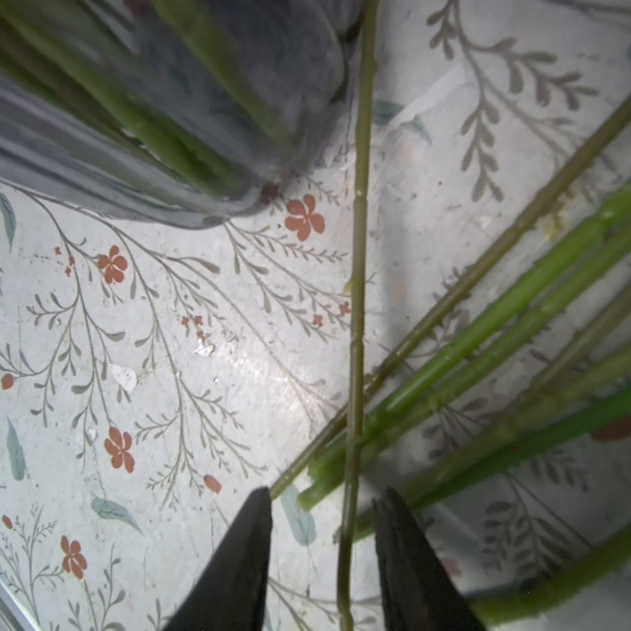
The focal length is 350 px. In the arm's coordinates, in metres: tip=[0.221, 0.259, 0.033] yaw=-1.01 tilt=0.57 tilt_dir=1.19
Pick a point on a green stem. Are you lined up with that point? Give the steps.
Green stem: pixel (562, 588)
Spot straight below the gripper: (340, 478)
Offset right in the image: about 0.061 m
Offset up in the image: about -0.019 m
Image right, in the arm's axes = (cos(yaw), sin(yaw)) = (cos(-1.01), sin(-1.01)) = (0.532, -0.847)
Image up, in the arm's axes = (-sin(yaw), cos(yaw)) = (0.847, 0.532)
Move = offset right * image right + offset up * image up = 0.061 * (0.532, -0.847) + (-0.019) * (0.847, 0.532) = (0.016, -0.062) m
New position = tip + move = (0.221, 0.259) + (0.016, -0.062) = (0.237, 0.197) m
Distance to move = sqrt(0.016^2 + (-0.062)^2) = 0.064 m
Lined up (within 0.02 m)? 0.064 >= 0.02, so no
